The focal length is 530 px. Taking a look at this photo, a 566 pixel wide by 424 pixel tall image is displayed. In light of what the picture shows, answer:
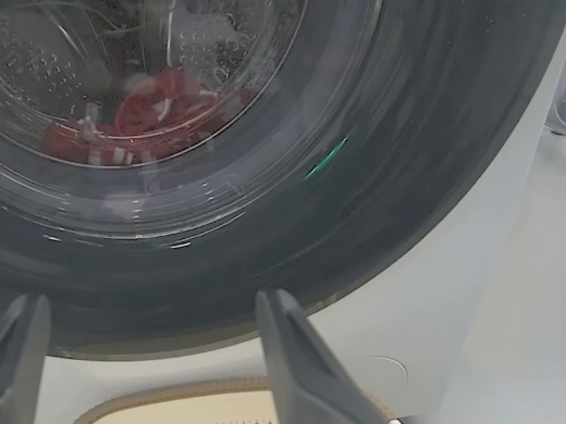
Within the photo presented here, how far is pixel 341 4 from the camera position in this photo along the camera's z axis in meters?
0.339

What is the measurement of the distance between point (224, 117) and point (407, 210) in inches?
5.25

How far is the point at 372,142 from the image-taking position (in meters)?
0.348

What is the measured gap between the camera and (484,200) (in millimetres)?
382

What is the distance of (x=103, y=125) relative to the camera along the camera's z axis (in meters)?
0.353

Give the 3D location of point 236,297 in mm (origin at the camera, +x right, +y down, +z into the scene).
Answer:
(-30, 55, 345)

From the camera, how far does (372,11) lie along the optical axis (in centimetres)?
33.2

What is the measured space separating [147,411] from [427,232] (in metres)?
0.242

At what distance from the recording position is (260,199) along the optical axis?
35.3cm

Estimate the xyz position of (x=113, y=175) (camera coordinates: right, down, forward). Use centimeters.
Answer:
(-11.1, -2.5, 34.1)

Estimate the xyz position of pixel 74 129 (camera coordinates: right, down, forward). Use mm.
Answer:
(-138, -57, 341)

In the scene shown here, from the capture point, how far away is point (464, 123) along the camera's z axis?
0.334 meters

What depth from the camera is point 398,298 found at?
41.9 cm

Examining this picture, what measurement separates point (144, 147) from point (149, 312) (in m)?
0.116

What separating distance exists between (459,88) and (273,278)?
151 mm

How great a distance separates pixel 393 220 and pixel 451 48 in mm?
103

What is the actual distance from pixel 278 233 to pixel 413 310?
0.138 metres

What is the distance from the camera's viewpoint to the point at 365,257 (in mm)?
362
